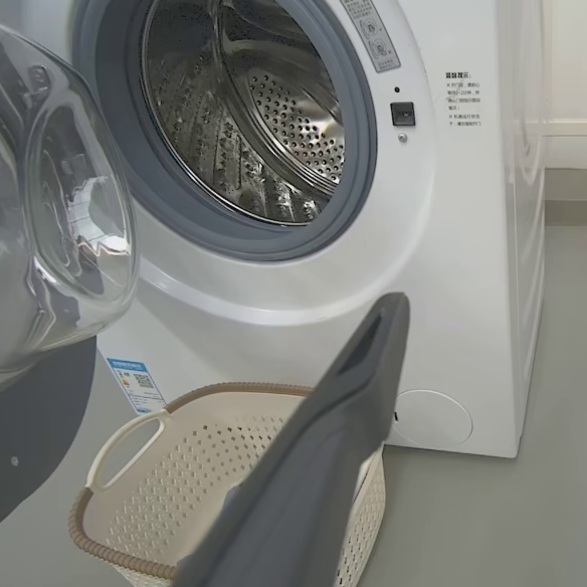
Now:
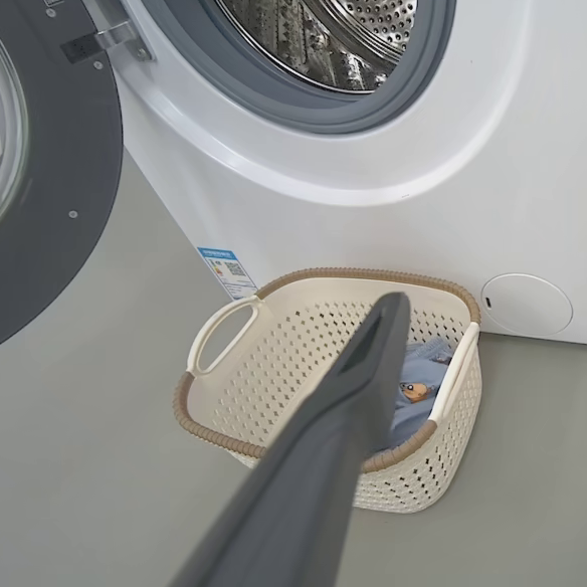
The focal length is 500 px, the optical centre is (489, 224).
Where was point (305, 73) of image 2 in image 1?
[236, 201]
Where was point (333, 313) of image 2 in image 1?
[241, 427]
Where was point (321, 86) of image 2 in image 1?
[251, 216]
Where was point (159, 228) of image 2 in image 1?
hidden
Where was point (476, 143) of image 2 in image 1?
[388, 277]
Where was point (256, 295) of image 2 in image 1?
[165, 408]
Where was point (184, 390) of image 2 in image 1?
[81, 506]
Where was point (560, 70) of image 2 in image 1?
[455, 226]
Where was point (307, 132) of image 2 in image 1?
[236, 257]
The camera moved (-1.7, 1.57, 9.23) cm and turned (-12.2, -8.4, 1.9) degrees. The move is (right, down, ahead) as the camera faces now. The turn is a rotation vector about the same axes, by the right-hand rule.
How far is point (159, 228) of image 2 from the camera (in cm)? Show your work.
Match in image 1: hidden, so can't triangulate
Estimated depth ≈ 100.3 cm
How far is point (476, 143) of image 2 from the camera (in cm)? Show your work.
Match in image 1: (388, 277)
Lens distortion: small
Corrected for the turn = (388, 277) rotated by (12.2, 8.4, -1.9) degrees = (463, 172)
Disparity in y = 172 - 143 = 29 px
Pixels from centre = 172 - 224 = -52 px
Depth = (focal length · move down - pixels from centre · move ahead) / disparity = (500 · 1.57 - (-52) · 9.23) / 29 = (785 - (-479.96)) / 29 = 1264.96 / 29 = 43.6 cm
